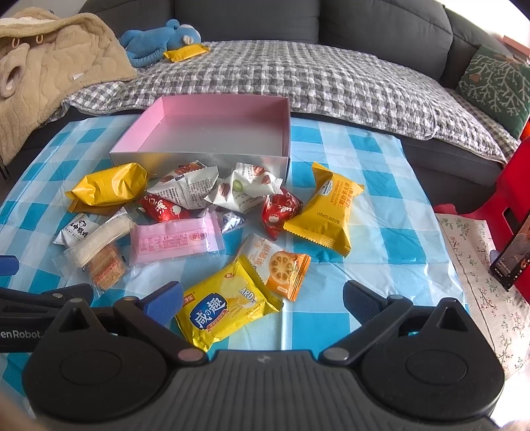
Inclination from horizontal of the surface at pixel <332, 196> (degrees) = 8 deg
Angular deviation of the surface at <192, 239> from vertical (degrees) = 53 deg
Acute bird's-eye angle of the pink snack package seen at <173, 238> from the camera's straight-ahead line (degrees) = 68 deg
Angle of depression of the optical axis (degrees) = 49 deg
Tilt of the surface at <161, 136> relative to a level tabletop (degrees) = 1 deg
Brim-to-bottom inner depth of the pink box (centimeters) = 4.4 cm
